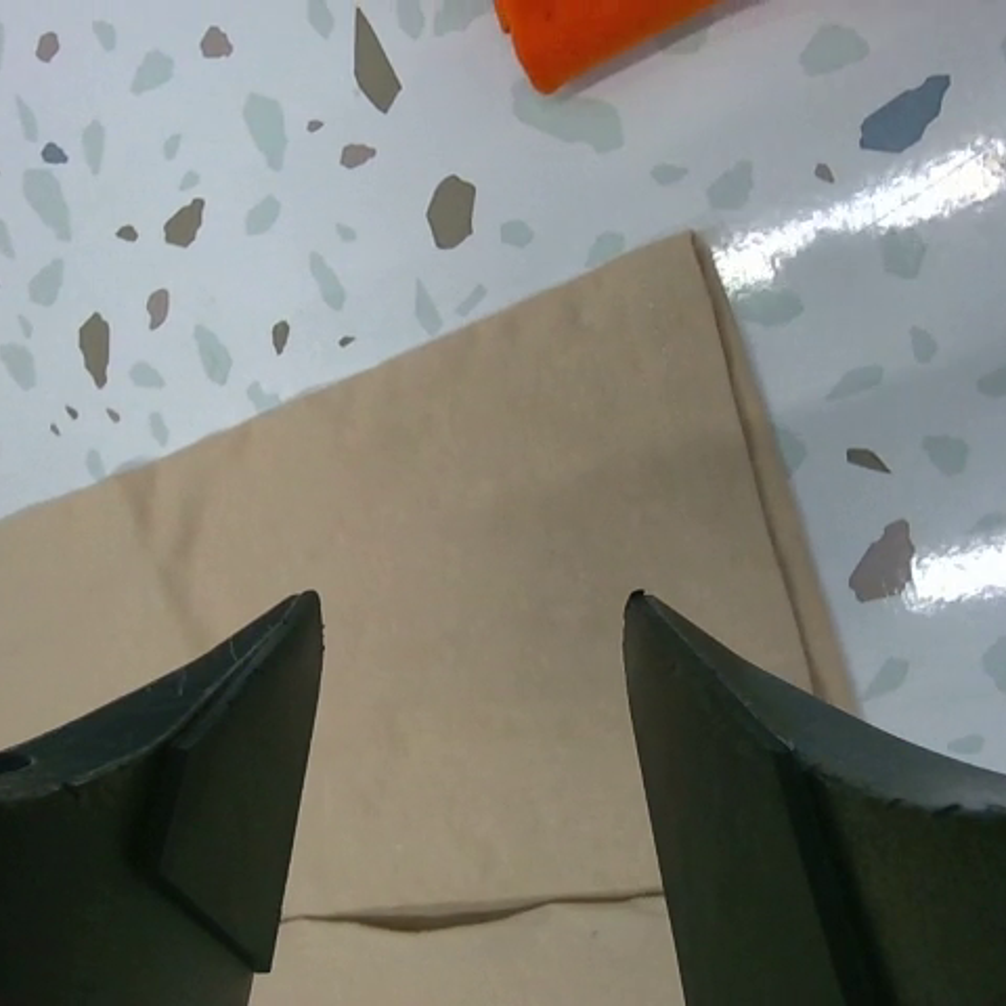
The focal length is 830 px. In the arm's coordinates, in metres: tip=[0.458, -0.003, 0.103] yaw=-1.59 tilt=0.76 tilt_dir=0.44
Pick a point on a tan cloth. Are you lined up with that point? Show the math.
Tan cloth: pixel (472, 497)
Spot straight below the gripper: (597, 520)
Gap right in the image ≈ -0.038 m
Gap up in the image ≈ 0.004 m
Image right, in the arm's axes = (cos(yaw), sin(yaw)) = (cos(-1.59), sin(-1.59)) = (-0.019, -1.000)
Image up, in the arm's axes = (-sin(yaw), cos(yaw)) = (1.000, -0.019)
Move = gap right × image right + gap up × image up = -0.038 × (-0.019, -1.000) + 0.004 × (1.000, -0.019) = (0.005, 0.038) m
Target = tip + move = (0.458, -0.003) + (0.005, 0.038) = (0.463, 0.035) m
Length of the move = √(0.005² + 0.038²) = 0.038 m
Lined up (within 0.02 m)? 0.038 ≥ 0.02, so no
